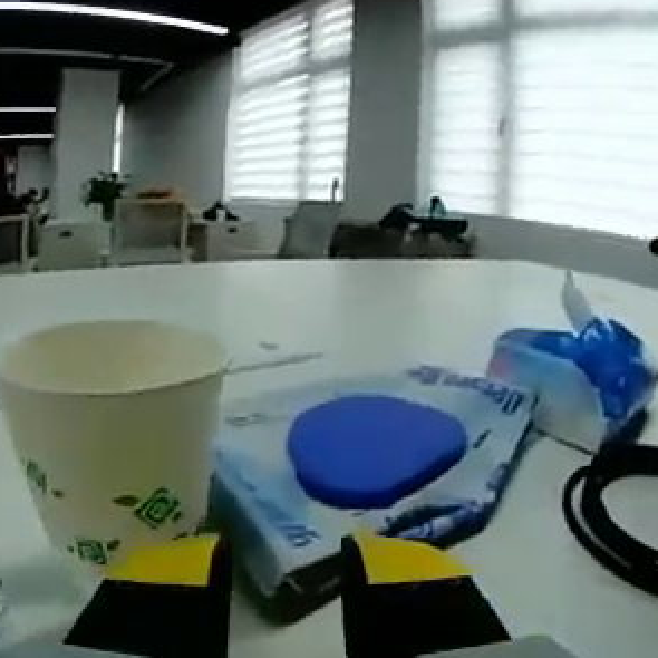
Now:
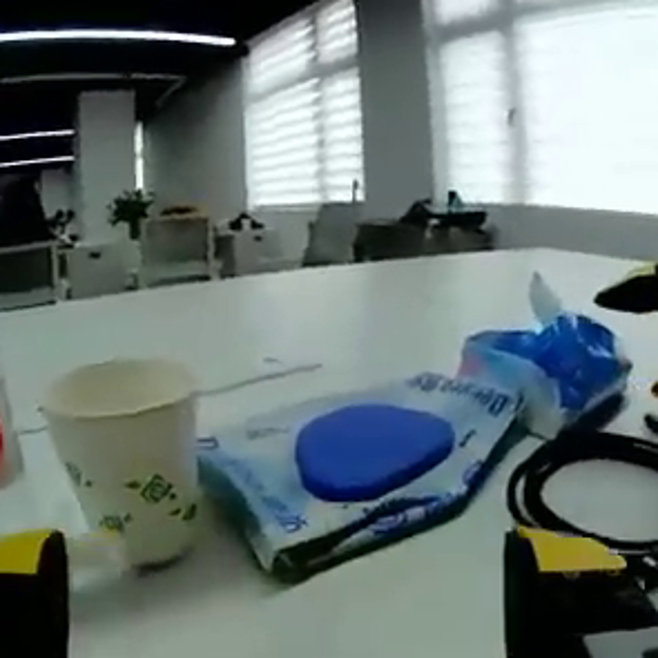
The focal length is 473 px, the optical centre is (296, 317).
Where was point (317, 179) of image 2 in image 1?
[297, 176]
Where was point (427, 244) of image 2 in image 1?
[405, 247]
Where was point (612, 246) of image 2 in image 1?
[591, 264]
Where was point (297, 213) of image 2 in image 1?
[274, 207]
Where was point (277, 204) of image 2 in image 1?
[254, 197]
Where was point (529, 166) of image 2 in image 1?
[515, 178]
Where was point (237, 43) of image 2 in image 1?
[230, 33]
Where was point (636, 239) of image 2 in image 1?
[615, 259]
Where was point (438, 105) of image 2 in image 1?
[427, 111]
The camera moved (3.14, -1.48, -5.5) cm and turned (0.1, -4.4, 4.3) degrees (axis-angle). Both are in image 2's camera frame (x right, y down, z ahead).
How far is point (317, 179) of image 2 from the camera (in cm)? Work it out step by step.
Match in image 1: (297, 176)
Lens distortion: small
Corrected for the turn = (297, 176) rotated by (-0.1, 4.4, -4.3) degrees = (323, 176)
Shift in x = 323 - 317 = 6 px, too small to triangulate
Depth by eye ~ 392.8 cm
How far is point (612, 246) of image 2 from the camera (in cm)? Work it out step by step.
Match in image 1: (591, 264)
Lens distortion: too large to triangulate
Depth by eye ~ 186.7 cm
